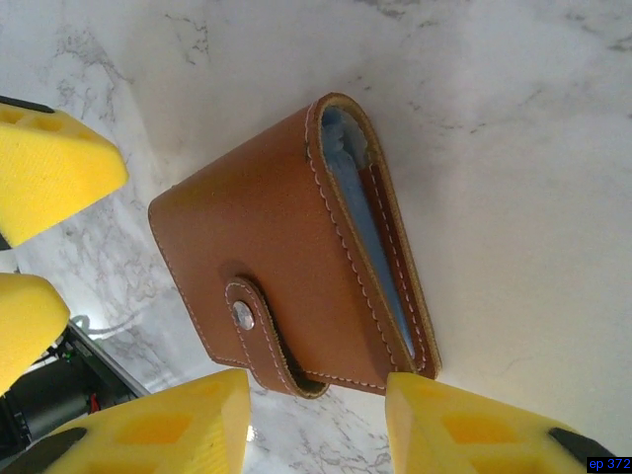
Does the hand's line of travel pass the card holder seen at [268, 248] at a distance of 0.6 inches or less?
no
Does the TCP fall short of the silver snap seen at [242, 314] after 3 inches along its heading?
no
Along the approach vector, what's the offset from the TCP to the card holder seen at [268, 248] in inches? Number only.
0.9
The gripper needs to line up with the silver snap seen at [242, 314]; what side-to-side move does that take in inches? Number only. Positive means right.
-0.9
